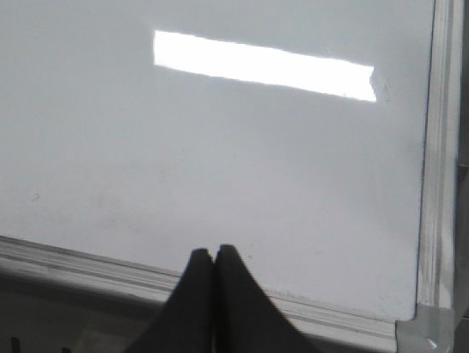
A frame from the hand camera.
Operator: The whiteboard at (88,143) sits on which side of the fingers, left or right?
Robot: left
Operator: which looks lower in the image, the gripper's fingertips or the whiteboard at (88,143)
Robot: the gripper's fingertips
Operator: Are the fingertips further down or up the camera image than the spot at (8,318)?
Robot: up
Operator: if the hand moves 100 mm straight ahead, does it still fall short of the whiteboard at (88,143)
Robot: yes
